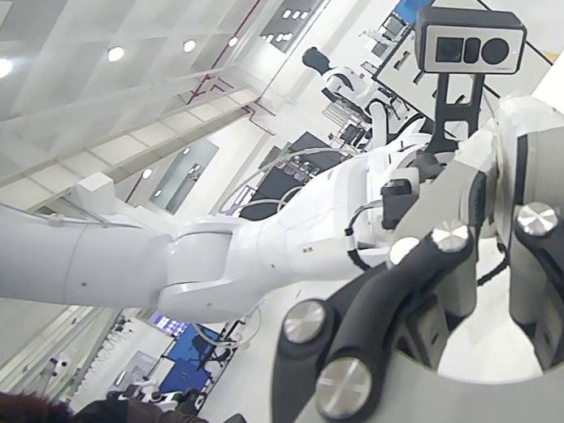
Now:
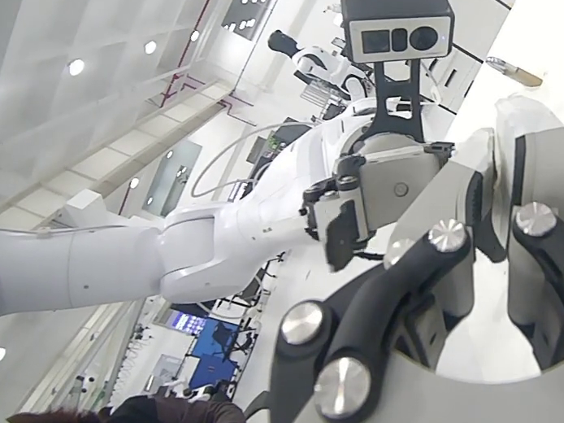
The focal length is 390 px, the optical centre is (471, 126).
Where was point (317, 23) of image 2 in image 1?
[350, 45]
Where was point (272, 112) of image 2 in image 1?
[292, 124]
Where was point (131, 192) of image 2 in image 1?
[142, 182]
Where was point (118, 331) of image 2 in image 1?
[100, 319]
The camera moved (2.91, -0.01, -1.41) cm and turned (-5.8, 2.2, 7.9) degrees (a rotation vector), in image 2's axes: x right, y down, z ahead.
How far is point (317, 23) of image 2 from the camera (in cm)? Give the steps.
In image 1: (350, 45)
Lens distortion: small
Corrected for the turn = (350, 45) rotated by (5.8, -2.2, -7.9) degrees = (317, 21)
Parallax in y = 21 - 23 = -2 px, too small to triangulate
Depth ≈ 592.4 cm
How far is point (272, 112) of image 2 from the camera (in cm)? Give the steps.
In image 1: (292, 124)
Lens distortion: small
Corrected for the turn = (292, 124) rotated by (5.8, -2.2, -7.9) degrees = (272, 110)
Parallax in y = 110 - 112 = -2 px, too small to triangulate
Depth ≈ 577.0 cm
